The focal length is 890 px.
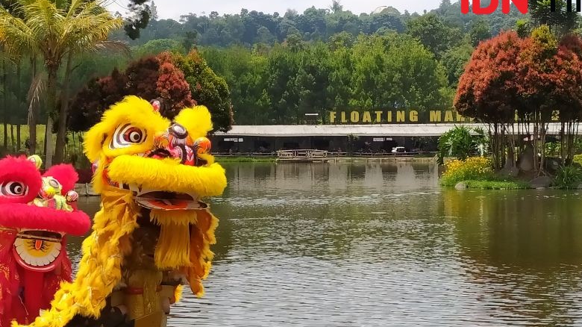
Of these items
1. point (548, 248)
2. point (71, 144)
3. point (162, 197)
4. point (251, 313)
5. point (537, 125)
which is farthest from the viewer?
point (71, 144)

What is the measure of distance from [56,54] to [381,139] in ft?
160

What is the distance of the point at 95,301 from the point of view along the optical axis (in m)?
6.63

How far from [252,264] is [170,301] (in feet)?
32.3

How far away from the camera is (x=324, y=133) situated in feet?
234

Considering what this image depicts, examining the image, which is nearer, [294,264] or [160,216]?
[160,216]

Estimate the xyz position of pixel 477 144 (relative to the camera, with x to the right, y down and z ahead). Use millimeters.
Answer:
(8381, -852, 40065)

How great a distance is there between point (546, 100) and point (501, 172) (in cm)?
451

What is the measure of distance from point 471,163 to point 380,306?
24.2 metres

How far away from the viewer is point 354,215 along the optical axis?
25544 millimetres

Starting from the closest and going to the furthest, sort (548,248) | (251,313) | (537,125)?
(251,313), (548,248), (537,125)

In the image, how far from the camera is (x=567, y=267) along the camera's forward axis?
16120 millimetres

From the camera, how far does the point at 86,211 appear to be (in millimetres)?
24737

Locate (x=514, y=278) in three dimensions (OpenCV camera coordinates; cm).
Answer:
(379, 196, 1512)

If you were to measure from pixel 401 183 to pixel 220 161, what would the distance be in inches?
1110

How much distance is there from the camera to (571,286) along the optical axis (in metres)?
14.4

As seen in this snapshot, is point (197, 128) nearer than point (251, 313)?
Yes

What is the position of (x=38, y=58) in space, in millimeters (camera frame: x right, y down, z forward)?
(-9601, -3984, 33993)

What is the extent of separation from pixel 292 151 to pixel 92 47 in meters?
41.4

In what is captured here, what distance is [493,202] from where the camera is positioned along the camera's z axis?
28.5 m

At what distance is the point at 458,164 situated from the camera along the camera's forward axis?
1455 inches

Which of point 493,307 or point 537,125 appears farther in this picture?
point 537,125

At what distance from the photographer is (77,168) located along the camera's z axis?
33457 mm
